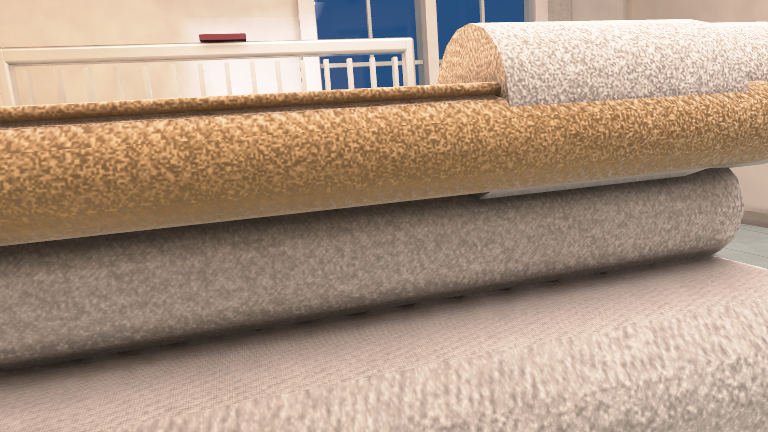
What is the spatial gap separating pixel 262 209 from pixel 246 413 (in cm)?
20.8

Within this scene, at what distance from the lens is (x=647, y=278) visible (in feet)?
2.46

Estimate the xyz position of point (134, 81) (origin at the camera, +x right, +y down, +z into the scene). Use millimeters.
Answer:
(-1712, -923, 3432)

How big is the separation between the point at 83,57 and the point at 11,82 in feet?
1.07

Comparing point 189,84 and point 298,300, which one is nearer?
point 298,300

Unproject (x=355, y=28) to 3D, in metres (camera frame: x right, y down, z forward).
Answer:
(-0.232, -1.525, 4.068)

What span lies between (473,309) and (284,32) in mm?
3415

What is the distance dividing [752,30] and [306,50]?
7.032ft

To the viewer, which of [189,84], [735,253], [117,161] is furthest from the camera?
[189,84]

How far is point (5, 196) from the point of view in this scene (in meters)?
0.45

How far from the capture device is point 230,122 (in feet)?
1.67

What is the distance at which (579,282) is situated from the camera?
755mm

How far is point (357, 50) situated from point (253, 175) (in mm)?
2314

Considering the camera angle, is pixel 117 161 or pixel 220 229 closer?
pixel 117 161

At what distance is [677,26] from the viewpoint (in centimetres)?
69.6

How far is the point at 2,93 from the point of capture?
2267 mm

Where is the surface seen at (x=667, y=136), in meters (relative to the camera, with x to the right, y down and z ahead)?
(0.356, -0.100, 0.629)

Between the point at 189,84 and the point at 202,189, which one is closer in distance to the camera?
the point at 202,189

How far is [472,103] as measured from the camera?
22.88 inches

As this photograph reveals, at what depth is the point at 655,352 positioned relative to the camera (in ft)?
2.00

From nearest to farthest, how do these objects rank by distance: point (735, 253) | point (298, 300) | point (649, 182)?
1. point (298, 300)
2. point (649, 182)
3. point (735, 253)

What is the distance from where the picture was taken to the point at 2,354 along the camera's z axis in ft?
1.85

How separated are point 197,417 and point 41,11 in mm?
3730
